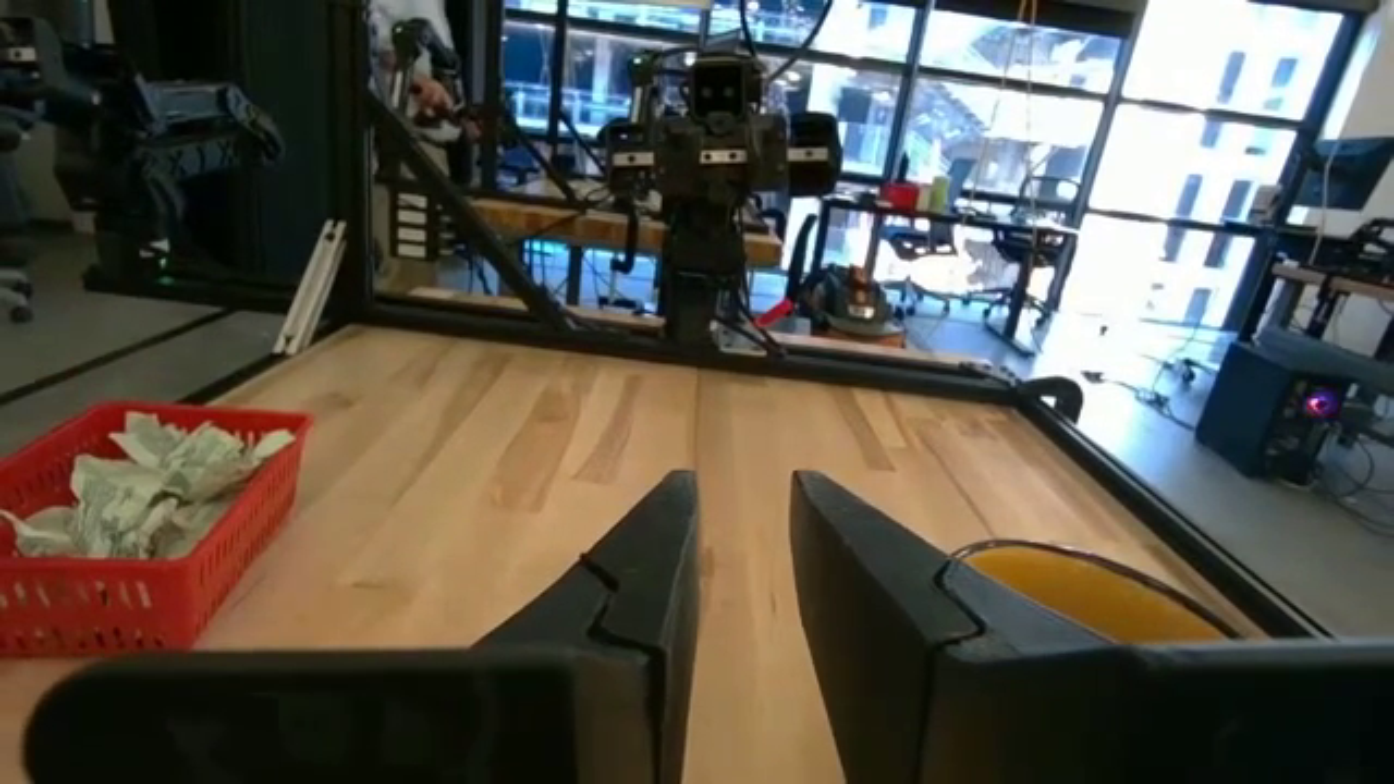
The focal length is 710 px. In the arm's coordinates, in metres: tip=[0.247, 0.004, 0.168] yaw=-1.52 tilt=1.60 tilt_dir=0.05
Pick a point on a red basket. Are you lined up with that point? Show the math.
Red basket: pixel (83, 606)
Going straight down, the gripper lands: below the image
Gap right in the image ≈ -0.239 m
Gap up in the image ≈ 0.138 m
Image right, in the arm's axes = (cos(yaw), sin(yaw)) = (cos(-1.52), sin(-1.52)) = (0.051, -0.999)
Image up, in the arm's axes = (-sin(yaw), cos(yaw)) = (0.999, 0.051)
Move = gap right × image right + gap up × image up = -0.239 × (0.051, -0.999) + 0.138 × (0.999, 0.051) = (0.126, 0.246) m
Goal = tip + move = (0.247, 0.004) + (0.126, 0.246) = (0.373, 0.250) m
Distance to move = √(0.126² + 0.246²) = 0.276 m
Lined up (within 0.02 m)? 0.276 ≥ 0.02, so no
